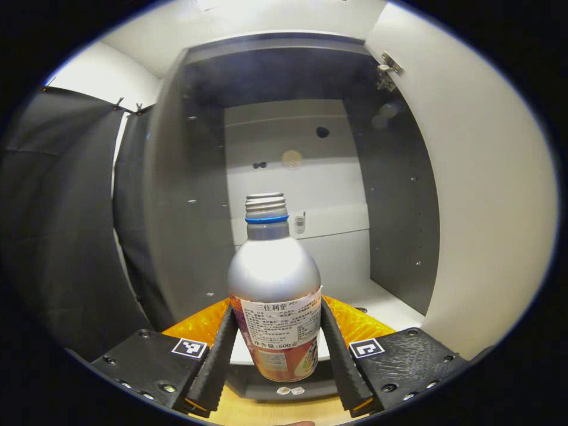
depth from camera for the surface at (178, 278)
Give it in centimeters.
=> ~18.6 cm.
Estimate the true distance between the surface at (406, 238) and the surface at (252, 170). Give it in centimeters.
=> ~38.1 cm.
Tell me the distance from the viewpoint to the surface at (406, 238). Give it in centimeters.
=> ~28.6 cm.
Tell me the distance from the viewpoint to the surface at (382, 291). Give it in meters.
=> ~0.360 m.
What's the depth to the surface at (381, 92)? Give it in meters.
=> ~0.260 m.
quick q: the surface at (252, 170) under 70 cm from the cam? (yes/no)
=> Yes.
